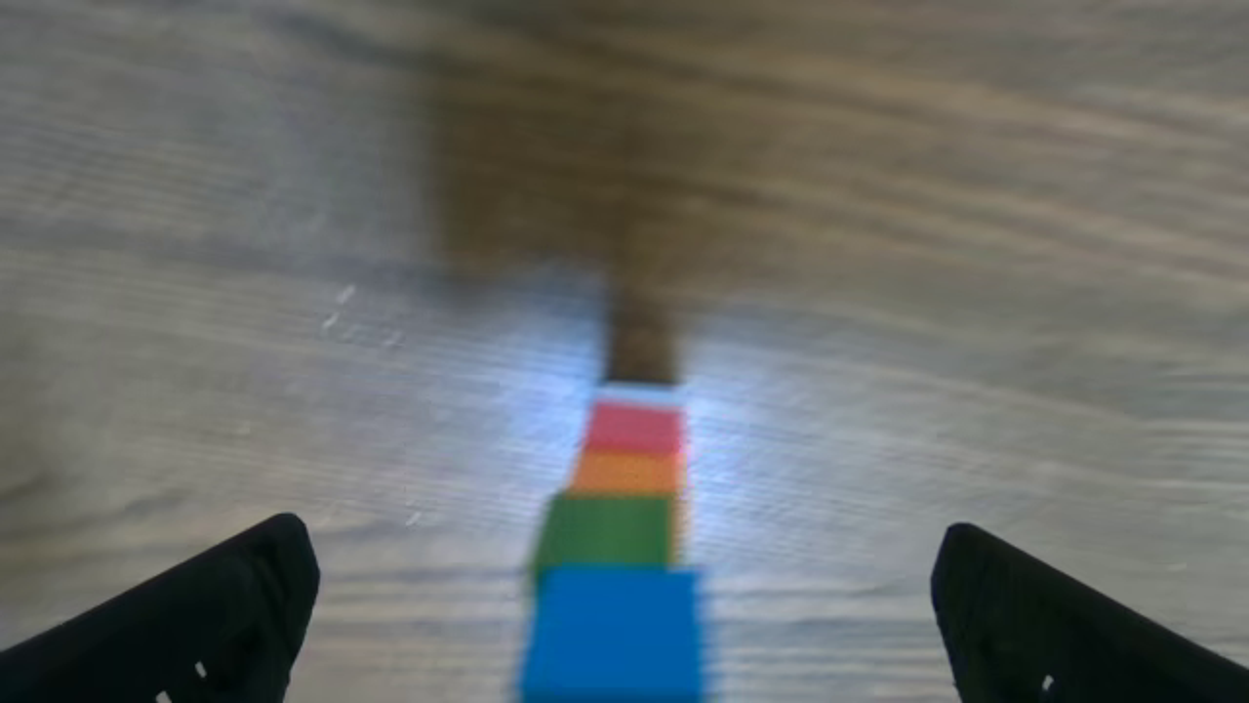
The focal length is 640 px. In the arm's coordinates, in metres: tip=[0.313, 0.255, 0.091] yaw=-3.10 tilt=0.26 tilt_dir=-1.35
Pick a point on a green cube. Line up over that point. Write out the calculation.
Green cube: pixel (605, 530)
Going straight down, the gripper lands at: (639, 403)
Error right in the image ≈ -0.004 m
Error up in the image ≈ -0.008 m
Image right, in the arm's axes = (cos(yaw), sin(yaw)) = (cos(-3.10), sin(-3.10)) = (-0.999, -0.042)
Image up, in the arm's axes = (-sin(yaw), cos(yaw)) = (0.042, -0.999)
Move = error right × image right + error up × image up = -0.004 × (-0.999, -0.042) + (-0.008) × (0.042, -0.999) = (0.004, 0.008) m
Target = tip + move = (0.313, 0.255) + (0.004, 0.008) = (0.317, 0.263) m
Length of the move = √(0.004² + 0.008²) = 0.009 m
Lined up before moving (within 0.02 m)? 0.009 < 0.02, so yes
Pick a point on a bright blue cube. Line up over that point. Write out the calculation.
Bright blue cube: pixel (617, 633)
Going straight down, the gripper lands at: (639, 403)
Error right in the image ≈ 0.000 m
Error up in the image ≈ -0.010 m
Image right, in the arm's axes = (cos(yaw), sin(yaw)) = (cos(-3.10), sin(-3.10)) = (-0.999, -0.042)
Image up, in the arm's axes = (-sin(yaw), cos(yaw)) = (0.042, -0.999)
Move = error right × image right + error up × image up = 0.000 × (-0.999, -0.042) + (-0.010) × (0.042, -0.999) = (0.000, 0.010) m
Target = tip + move = (0.313, 0.255) + (0.000, 0.010) = (0.313, 0.265) m
Length of the move = √(0.000² + 0.010²) = 0.010 m
Lined up before moving (within 0.02 m)? 0.010 < 0.02, so yes
